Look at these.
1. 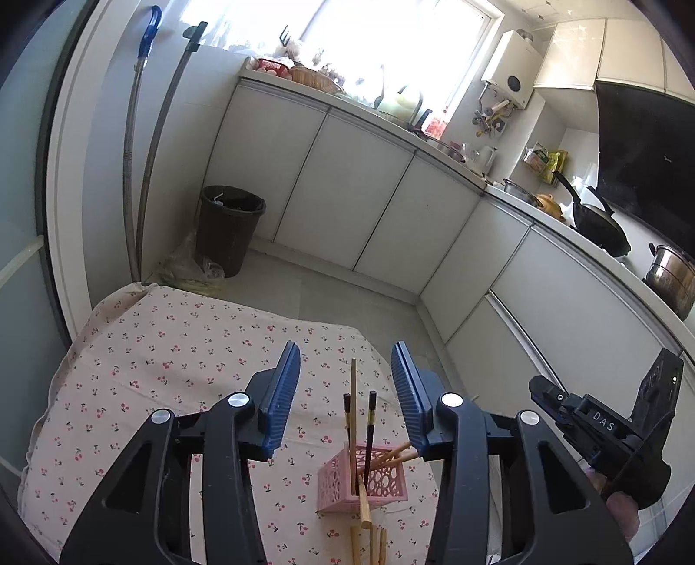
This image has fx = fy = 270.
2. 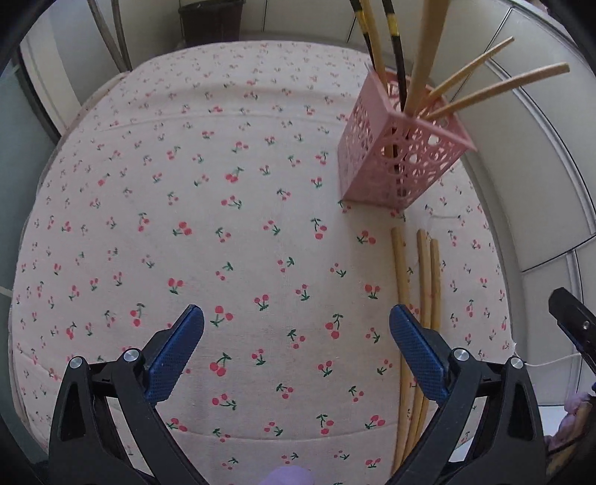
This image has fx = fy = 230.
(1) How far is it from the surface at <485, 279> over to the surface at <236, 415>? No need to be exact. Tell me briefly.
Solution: Roughly 11 inches in a straight line.
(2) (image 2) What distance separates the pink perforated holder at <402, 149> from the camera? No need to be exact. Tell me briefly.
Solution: The depth is 5 inches.
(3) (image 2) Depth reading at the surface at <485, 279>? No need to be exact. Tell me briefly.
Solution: About 8 inches from the camera.
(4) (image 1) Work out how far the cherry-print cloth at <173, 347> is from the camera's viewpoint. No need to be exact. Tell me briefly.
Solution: 14 inches, roughly.
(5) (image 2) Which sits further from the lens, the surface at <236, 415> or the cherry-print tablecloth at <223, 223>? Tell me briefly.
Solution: That's the cherry-print tablecloth at <223, 223>.
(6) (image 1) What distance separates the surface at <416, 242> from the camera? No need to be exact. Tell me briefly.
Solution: The camera is 50 inches from the surface at <416, 242>.
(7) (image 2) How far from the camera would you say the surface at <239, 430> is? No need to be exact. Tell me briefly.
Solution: Looks like 5 inches.
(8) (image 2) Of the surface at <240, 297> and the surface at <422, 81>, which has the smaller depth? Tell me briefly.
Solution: The surface at <422, 81> is closer.
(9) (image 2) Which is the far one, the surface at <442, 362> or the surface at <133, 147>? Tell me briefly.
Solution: The surface at <133, 147> is deeper.
